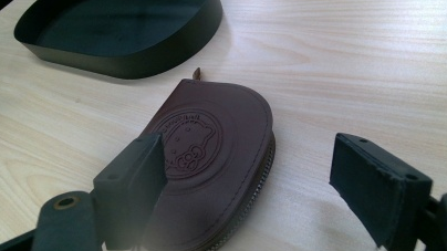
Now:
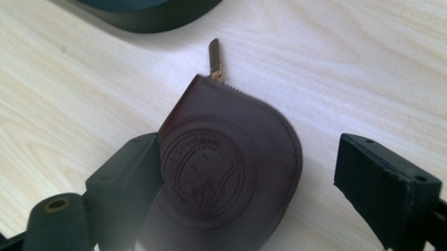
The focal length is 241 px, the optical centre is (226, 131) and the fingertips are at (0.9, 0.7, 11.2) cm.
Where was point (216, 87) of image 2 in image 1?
[197, 83]
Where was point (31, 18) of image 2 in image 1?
[58, 86]
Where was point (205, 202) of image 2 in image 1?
[187, 165]
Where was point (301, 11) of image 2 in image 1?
[259, 43]
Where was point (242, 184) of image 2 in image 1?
[222, 142]
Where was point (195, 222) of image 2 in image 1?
[178, 184]
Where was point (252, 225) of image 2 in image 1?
[234, 175]
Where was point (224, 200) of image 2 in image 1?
[204, 160]
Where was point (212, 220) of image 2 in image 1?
[195, 179]
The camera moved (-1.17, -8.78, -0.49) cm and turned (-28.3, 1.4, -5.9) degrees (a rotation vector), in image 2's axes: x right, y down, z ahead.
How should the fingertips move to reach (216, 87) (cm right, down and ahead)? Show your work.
Same point in image 1: (197, 83)
Lens distortion: small
With the camera's turn undone = (197, 83) rotated by (28.3, -1.4, 5.9) degrees = (196, -73)
Disparity in y = -73 - 87 = -160 px
Pixels from centre = -73 - 131 = -204 px
Depth = (focal length * move down - pixels from centre * move ahead) / disparity = (241 * (-8.78) - (-204) * (-0.49)) / (-160) = (-2115.98 - 99.96) / (-160) = -2215.94 / (-160) = 13.8 cm
Right of the camera = (x - centre x) * depth / focal length = (216 - 226) * 13.8 / 241 = -0.6 cm
Down from the camera = (y - centre y) * depth / focal length = (87 - 131) * 13.8 / 241 = -2.5 cm
From the fingertips = (right, down, depth) - fingertips = (-0.6, -2.5, 13.8) - (0.9, 0.7, 11.2) = (-1.5, -3.2, 2.6) cm
If I closed now, would that point be between the fingertips? no
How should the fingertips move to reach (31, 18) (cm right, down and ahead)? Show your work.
Same point in image 1: (58, 86)
Lens distortion: small
With the camera's turn undone = (58, 86) rotated by (28.3, -1.4, 5.9) degrees = (12, -92)
Disparity in y = -92 - 18 = -110 px
Pixels from centre = -92 - 131 = -223 px
Depth = (focal length * move down - pixels from centre * move ahead) / disparity = (241 * (-8.78) - (-223) * (-0.49)) / (-110) = (-2115.98 - 109.27) / (-110) = -2225.25 / (-110) = 20.2 cm
Right of the camera ≈ -16.5 cm
Down from the camera ≈ -9.6 cm
From the fingertips = (right, down, depth) - fingertips = (-16.5, -9.6, 20.2) - (0.9, 0.7, 11.2) = (-17.4, -10.3, 9.0) cm
If I closed now, would that point be between the fingertips? no
